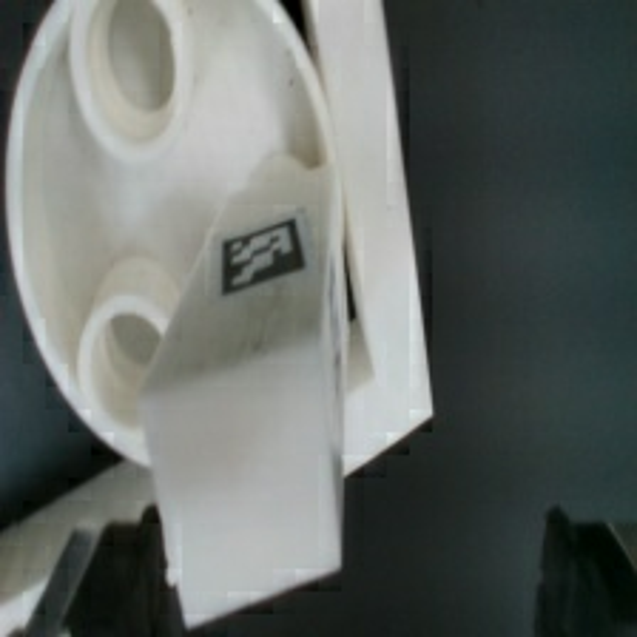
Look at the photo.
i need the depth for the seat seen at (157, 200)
It's 15.7 cm away.

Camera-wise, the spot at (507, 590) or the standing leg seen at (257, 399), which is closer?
I'd say the standing leg seen at (257, 399).

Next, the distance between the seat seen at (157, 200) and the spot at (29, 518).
Roughly 10.5 cm in a straight line.

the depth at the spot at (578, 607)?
7.4 cm, roughly.

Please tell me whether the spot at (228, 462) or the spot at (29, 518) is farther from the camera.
It would be the spot at (29, 518).

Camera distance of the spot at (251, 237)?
That's 12.3 cm.

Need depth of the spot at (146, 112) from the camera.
Its depth is about 14.8 cm.

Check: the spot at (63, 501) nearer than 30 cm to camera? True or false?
true

